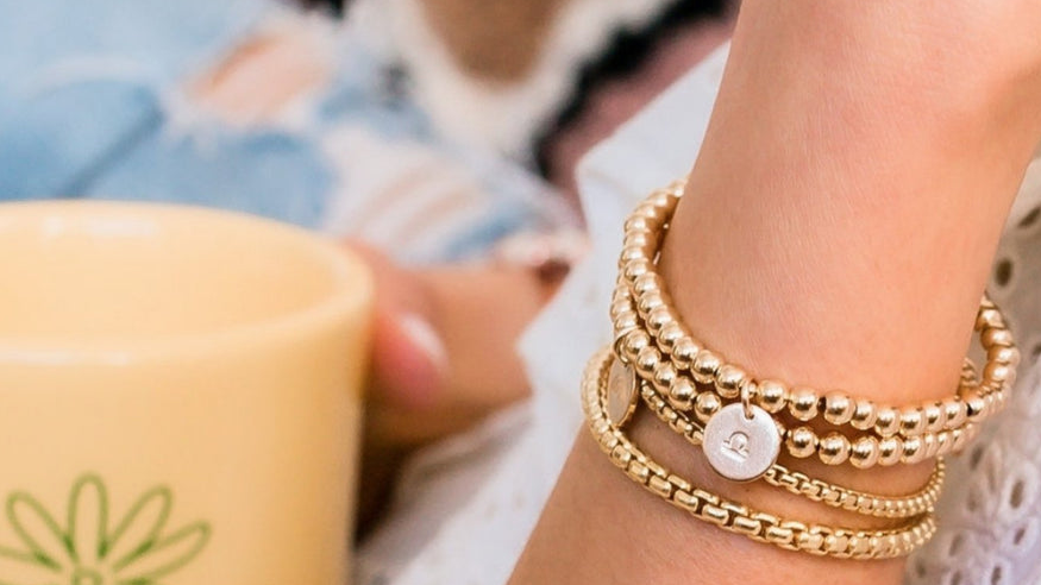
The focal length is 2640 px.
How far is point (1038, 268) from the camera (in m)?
0.497
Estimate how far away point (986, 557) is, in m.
0.472
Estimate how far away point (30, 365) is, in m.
0.458
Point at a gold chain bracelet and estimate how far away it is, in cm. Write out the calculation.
Pixel: (737, 510)
Edges: (582, 410), (907, 555)
Apparent size = √((907 - 582)² + (555 - 410)²) = 356 px
Actual size ≈ 5.8 cm
Distance from the camera = focal length × actual size / apparent size = 2640 × 5.8 / 356 = 43.0 cm
